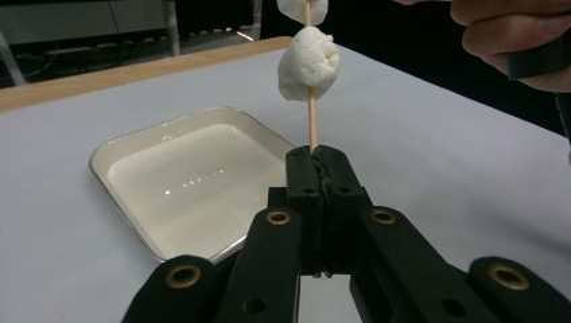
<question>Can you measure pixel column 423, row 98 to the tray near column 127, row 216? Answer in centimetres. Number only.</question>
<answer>41.7</answer>
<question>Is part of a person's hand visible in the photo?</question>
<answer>Yes, part of a hand can be seen at the upper right.</answer>
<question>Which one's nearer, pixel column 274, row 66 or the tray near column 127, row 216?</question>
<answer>tray near column 127, row 216</answer>
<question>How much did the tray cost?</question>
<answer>I can't tell the tray's price from the photo.</answer>
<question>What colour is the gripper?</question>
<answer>The gripper is black.</answer>
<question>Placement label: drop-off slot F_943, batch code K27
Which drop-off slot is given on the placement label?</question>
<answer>Slot F_943</answer>
